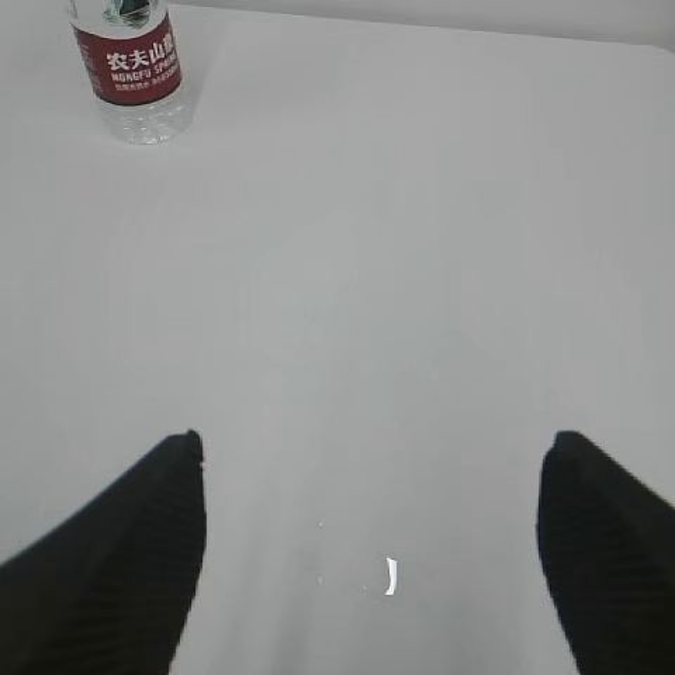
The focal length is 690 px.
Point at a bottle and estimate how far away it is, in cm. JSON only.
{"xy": [125, 35], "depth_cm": 44.3}
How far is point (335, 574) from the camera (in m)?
0.326
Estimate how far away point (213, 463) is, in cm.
35.7
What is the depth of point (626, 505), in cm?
9.1
